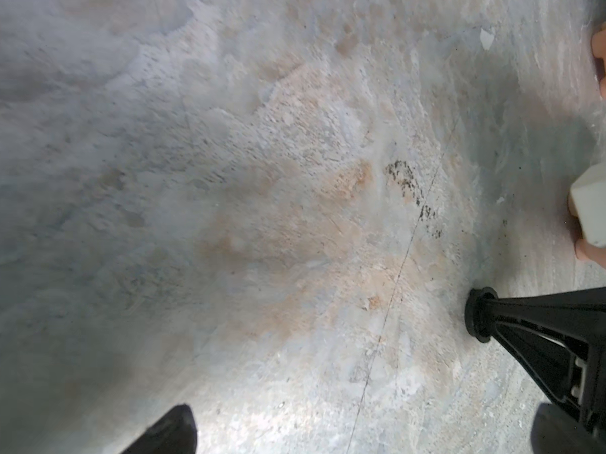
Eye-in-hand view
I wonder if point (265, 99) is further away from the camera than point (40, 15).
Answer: Yes
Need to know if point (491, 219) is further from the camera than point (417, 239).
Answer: Yes
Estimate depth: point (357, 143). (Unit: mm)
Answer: 168
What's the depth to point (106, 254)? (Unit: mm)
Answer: 119
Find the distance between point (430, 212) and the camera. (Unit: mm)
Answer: 195
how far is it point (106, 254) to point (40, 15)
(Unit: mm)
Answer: 68
